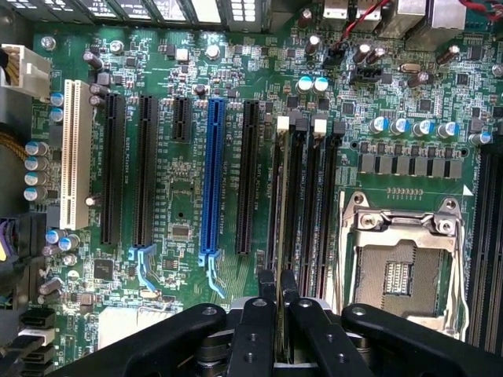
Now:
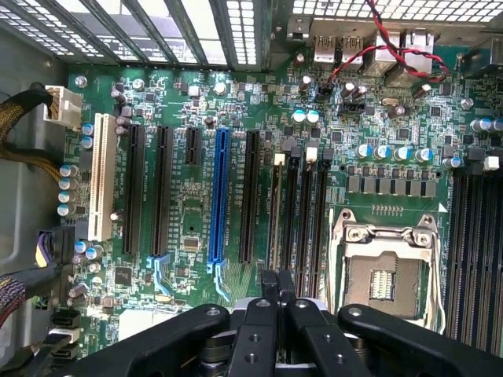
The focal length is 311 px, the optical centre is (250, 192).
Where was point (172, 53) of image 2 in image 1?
[156, 9]
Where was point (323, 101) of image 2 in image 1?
[332, 67]
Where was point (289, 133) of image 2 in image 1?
[293, 104]
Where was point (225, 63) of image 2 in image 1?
[218, 20]
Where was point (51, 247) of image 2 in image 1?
[15, 237]
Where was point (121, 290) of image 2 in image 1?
[101, 285]
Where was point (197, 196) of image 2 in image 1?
[187, 178]
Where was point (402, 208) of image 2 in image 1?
[422, 191]
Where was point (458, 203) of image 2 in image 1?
[486, 185]
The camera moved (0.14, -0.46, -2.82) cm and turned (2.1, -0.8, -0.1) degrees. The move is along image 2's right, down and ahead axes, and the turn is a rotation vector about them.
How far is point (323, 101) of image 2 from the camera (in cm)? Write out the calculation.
Same point in image 1: (332, 67)
Lens distortion: small
Without the rotation = (332, 67) rotated by (-2.1, 0.8, 0.1) degrees = (336, 80)
Disparity in y = 80 - 101 = -21 px
Pixels from centre = 80 - 192 = -112 px
Depth = (focal length * move down - pixels from centre * move ahead) / disparity = (311 * (-0.46) - (-112) * (-2.82)) / (-21) = (-143.06 - 315.84) / (-21) = -458.9 / (-21) = 21.9 cm
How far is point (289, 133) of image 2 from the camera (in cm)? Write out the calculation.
Same point in image 1: (293, 104)
Lens distortion: small
Without the rotation = (293, 104) rotated by (-2.1, 0.8, 0.1) degrees = (297, 116)
Disparity in y = 116 - 133 = -17 px
Pixels from centre = 116 - 192 = -76 px
Depth = (focal length * move down - pixels from centre * move ahead) / disparity = (311 * (-0.46) - (-76) * (-2.82)) / (-17) = (-143.06 - 214.32) / (-17) = -357.38 / (-17) = 21.0 cm
